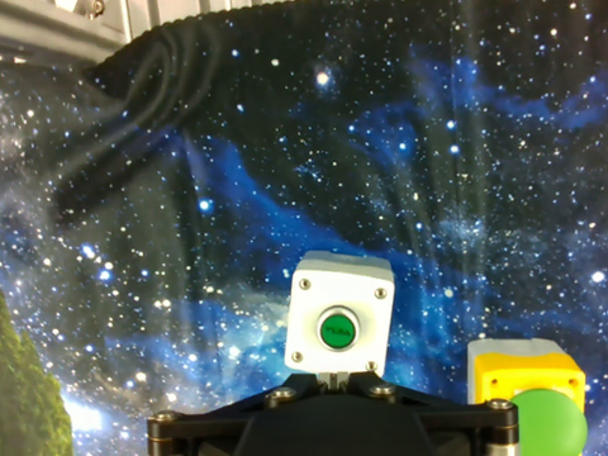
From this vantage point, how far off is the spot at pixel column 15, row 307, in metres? Approximately 0.497 metres.
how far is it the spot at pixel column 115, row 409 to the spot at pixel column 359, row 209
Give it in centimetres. Approximately 27.2 centimetres.
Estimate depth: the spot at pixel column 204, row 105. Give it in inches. Approximately 17.6 inches.
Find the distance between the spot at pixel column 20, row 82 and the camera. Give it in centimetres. Approximately 45.4 centimetres.
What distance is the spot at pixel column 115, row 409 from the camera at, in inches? Approximately 19.8 inches.
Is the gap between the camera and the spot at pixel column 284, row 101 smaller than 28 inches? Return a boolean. True
